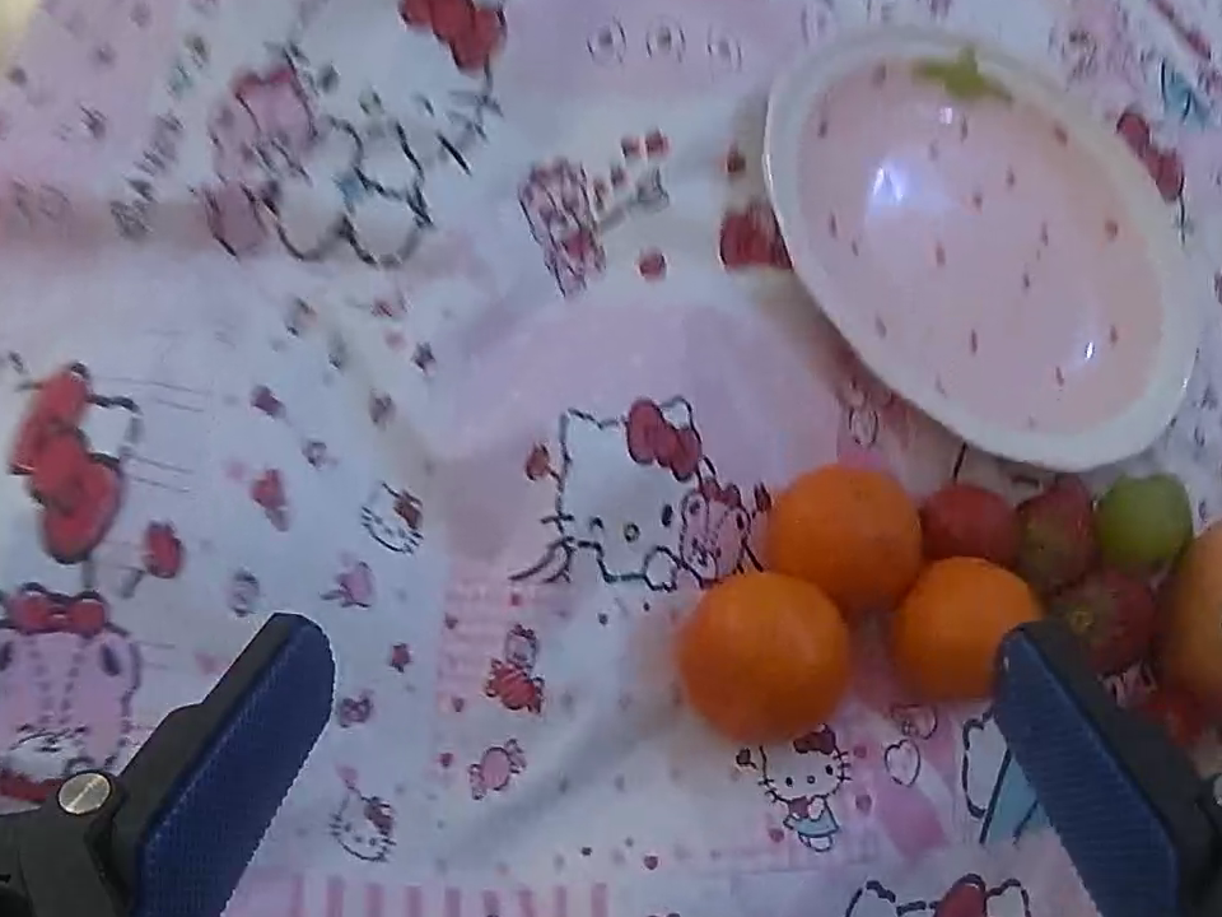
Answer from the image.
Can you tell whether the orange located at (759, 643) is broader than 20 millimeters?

Yes.

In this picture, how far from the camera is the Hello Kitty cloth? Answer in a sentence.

It's roughly 219 millimeters from the lens.

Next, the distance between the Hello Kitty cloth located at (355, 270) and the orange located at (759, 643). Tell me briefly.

Somewhere around 155 millimeters.

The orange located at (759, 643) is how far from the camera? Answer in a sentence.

It's 177 millimeters away.

